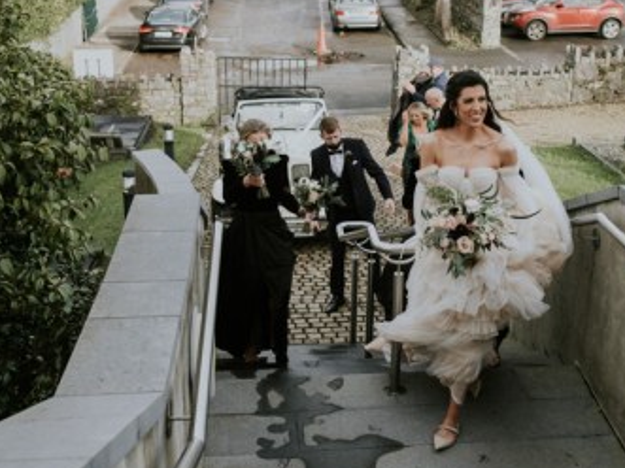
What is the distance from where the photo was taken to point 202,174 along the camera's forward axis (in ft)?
54.5

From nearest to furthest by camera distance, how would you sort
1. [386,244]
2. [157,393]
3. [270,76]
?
[157,393]
[386,244]
[270,76]

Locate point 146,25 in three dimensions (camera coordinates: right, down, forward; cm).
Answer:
(-520, -653, 2823)

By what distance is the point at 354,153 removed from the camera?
933 cm

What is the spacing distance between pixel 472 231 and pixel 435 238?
0.24 metres

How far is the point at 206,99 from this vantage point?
20.6 metres

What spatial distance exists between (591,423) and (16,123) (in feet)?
13.1

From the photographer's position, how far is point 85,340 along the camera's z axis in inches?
155

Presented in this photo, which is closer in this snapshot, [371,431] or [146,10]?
[371,431]

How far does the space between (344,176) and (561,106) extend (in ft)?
44.9

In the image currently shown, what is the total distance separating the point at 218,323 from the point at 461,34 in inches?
984

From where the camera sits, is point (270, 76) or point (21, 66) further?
point (270, 76)

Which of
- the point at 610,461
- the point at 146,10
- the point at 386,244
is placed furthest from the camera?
the point at 146,10

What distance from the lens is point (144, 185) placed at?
7.42 meters

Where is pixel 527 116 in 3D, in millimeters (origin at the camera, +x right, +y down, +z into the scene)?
(4971, -2722, 20680)

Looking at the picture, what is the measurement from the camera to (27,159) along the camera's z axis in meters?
5.25

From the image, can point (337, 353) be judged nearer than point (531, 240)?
No

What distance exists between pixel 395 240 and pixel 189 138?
10.6m

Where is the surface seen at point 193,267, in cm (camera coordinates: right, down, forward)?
(-66, 18, 508)

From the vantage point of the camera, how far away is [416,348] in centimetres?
597

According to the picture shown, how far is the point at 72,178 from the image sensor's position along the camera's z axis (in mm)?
5775

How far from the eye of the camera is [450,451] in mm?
5465

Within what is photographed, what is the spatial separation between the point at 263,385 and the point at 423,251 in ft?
5.33
